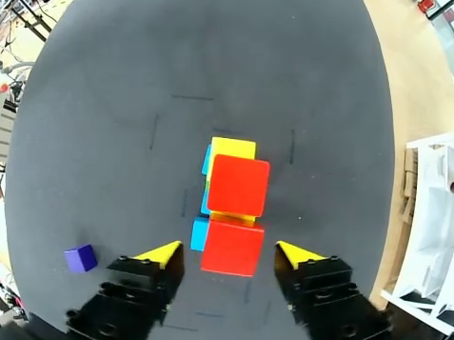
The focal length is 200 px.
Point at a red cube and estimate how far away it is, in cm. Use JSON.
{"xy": [232, 241], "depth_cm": 9.7}
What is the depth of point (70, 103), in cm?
20.7
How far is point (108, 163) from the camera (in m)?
0.209
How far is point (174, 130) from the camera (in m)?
0.219
